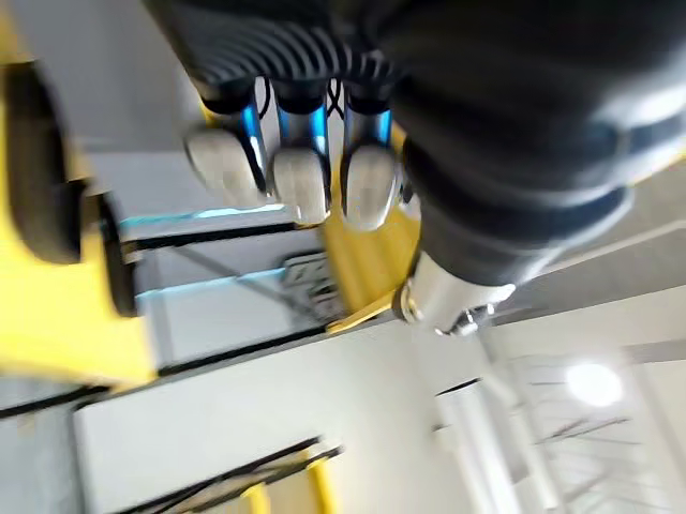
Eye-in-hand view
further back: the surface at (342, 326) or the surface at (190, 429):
surface at (190, 429)
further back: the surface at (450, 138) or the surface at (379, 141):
surface at (379, 141)
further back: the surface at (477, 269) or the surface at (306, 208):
surface at (477, 269)
